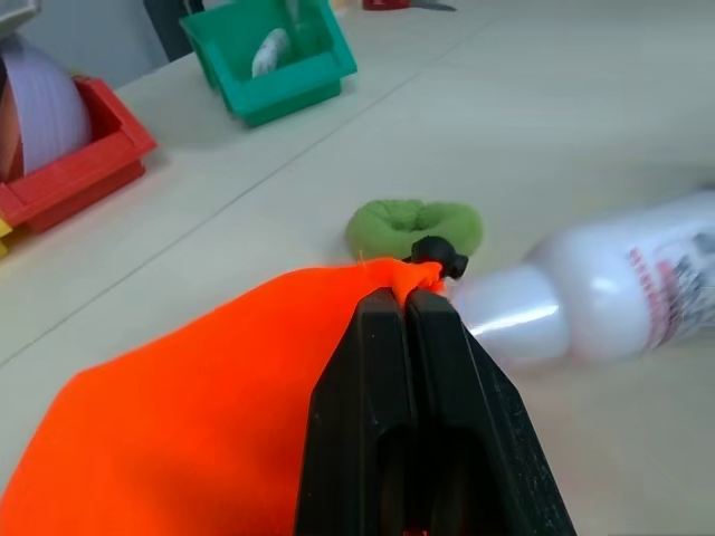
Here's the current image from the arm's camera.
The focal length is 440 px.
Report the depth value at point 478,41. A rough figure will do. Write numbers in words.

forty-seven centimetres

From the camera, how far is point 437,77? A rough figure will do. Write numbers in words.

forty-two centimetres

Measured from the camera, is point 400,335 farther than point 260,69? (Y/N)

N

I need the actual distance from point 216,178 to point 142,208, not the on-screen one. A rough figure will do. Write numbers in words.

six centimetres

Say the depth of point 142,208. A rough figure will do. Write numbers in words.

thirty-five centimetres

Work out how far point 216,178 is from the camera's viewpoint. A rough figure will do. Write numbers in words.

thirty-six centimetres

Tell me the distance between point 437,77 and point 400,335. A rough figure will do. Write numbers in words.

forty centimetres

